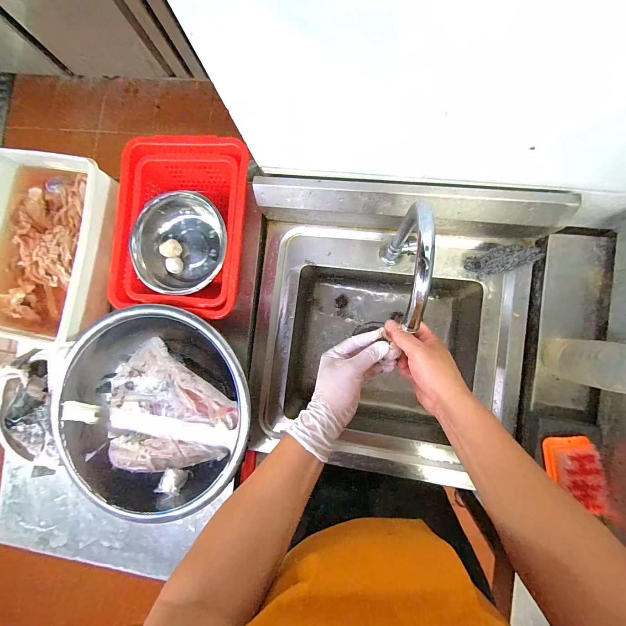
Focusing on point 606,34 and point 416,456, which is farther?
point 416,456

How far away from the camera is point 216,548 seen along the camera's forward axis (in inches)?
12.47

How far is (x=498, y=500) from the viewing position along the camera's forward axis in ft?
1.08

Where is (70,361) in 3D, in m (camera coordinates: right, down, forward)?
(-0.425, 0.084, 0.531)

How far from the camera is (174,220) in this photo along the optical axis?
0.56 metres

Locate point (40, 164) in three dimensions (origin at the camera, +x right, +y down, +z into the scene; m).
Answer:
(-0.523, -0.286, 0.584)

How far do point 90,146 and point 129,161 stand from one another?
1.38 metres

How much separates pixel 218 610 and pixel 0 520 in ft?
2.27

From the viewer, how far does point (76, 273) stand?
0.54m

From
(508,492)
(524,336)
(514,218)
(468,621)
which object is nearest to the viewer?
(468,621)

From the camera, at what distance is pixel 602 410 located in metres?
0.48

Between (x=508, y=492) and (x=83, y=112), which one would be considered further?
(x=83, y=112)

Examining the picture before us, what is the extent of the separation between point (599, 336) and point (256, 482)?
59.3 cm

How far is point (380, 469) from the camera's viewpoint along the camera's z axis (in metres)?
0.57

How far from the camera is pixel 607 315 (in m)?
0.51

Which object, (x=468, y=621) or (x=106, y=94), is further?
(x=106, y=94)

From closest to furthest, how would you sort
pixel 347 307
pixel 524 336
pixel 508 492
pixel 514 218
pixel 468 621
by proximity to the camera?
pixel 468 621 → pixel 508 492 → pixel 514 218 → pixel 524 336 → pixel 347 307

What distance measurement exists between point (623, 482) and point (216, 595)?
548 millimetres

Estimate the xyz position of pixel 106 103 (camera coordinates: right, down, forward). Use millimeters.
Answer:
(-1041, -1053, 1527)

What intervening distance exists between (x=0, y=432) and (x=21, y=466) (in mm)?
127

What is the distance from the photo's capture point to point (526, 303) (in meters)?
0.55

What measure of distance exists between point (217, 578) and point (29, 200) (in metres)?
0.73

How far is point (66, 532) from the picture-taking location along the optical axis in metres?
0.64
